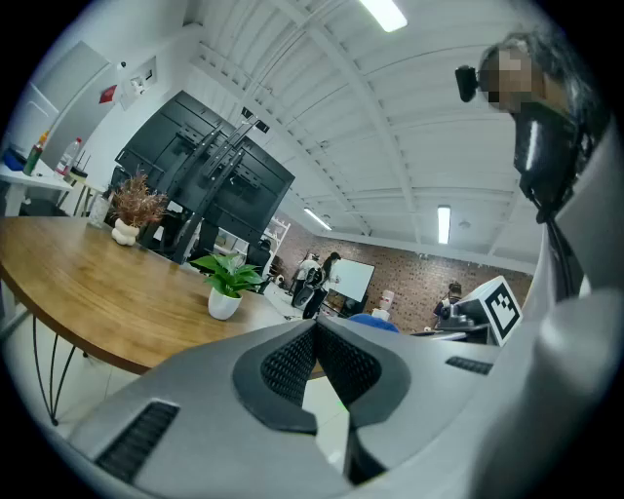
(1) what depth is pixel (291, 201) at
a) 1234.9 centimeters b) 424.3 centimeters c) 723.9 centimeters
Solution: b
(2) What depth does the camera see pixel (238, 232) at?
a) 95.8 centimeters b) 65.7 centimeters
Solution: a
(3) closer one? pixel (255, 230) / pixel (190, 200)
a) pixel (190, 200) b) pixel (255, 230)
Solution: a
(4) Of the two, pixel (332, 139) and pixel (242, 211), which one is farther back?
a) pixel (242, 211) b) pixel (332, 139)
Solution: b
(5) How far is pixel (226, 285) from me, looking through this camera?
a) 87.6 centimeters b) 19.3 centimeters c) 41.1 centimeters
Solution: c
(6) Any idea how far pixel (238, 232) is from pixel (332, 139)?
a) 369.9 centimeters b) 208.1 centimeters c) 117.1 centimeters
Solution: b
(7) Compute the norm of the vector from pixel (242, 211) to pixel (255, 230).
a) 17.3 centimeters b) 11.7 centimeters
Solution: a
